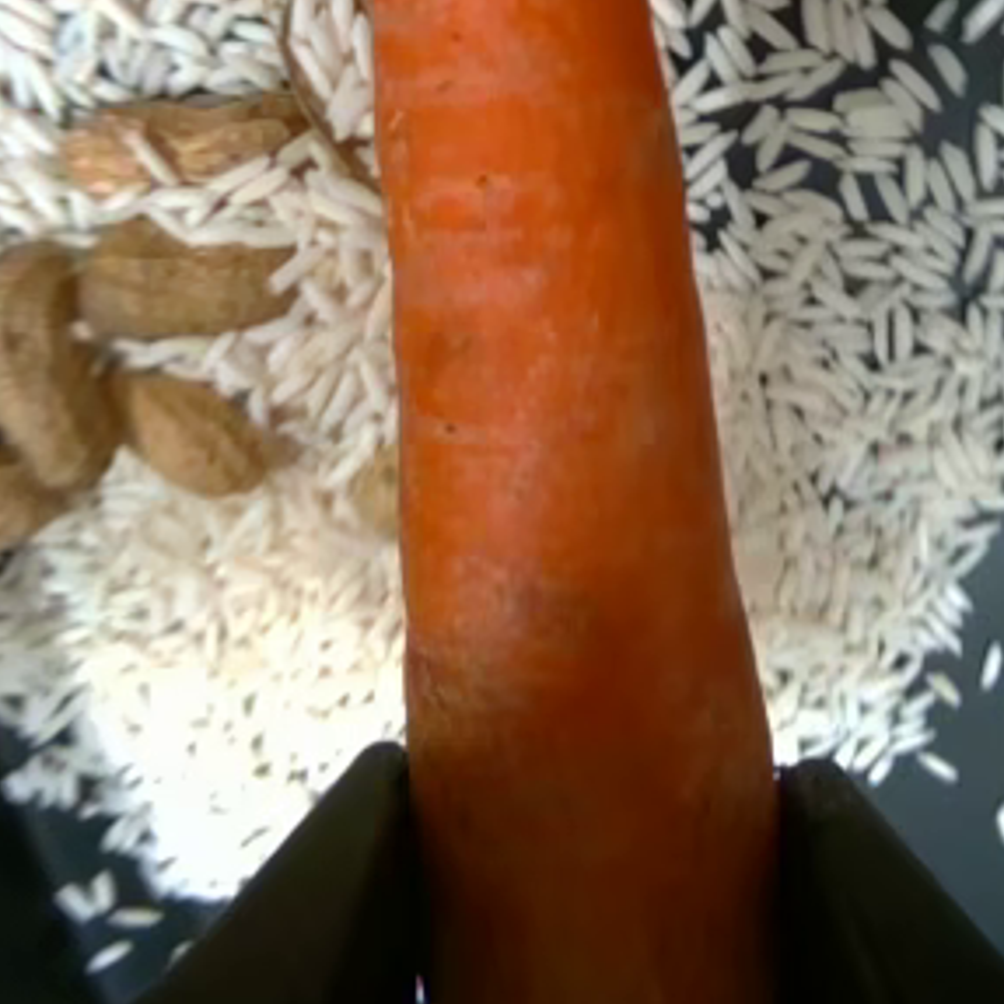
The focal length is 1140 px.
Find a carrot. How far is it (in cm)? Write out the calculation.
Location: (592, 788)
Edges: (405, 410), (708, 391)
Size in the image = sqrt((708 - 405)^2 + (410 - 391)^2) = 304 px
Actual size: about 2.3 cm
Depth = focal length * actual size / size in the image = 1140 * 2.3 / 304 = 8.6 cm
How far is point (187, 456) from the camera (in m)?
0.127
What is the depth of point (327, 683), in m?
0.148
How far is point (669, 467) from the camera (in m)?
0.084
